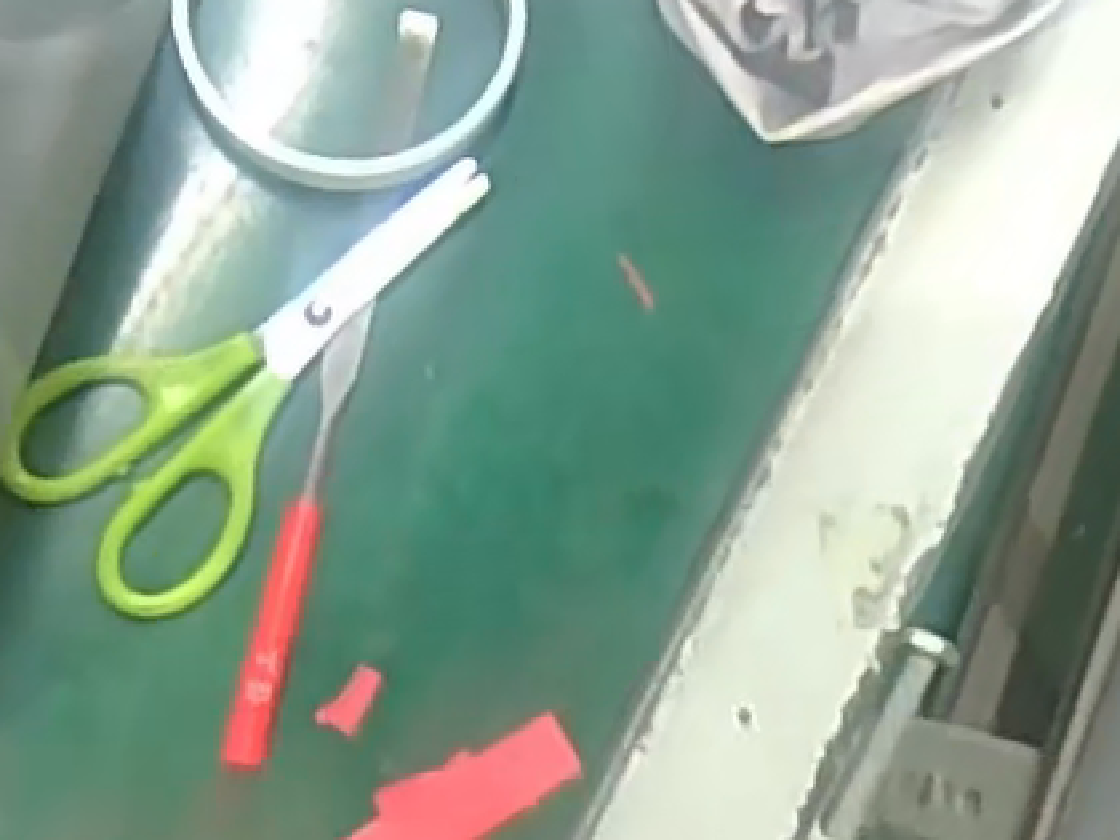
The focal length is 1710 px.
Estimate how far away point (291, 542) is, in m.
0.393
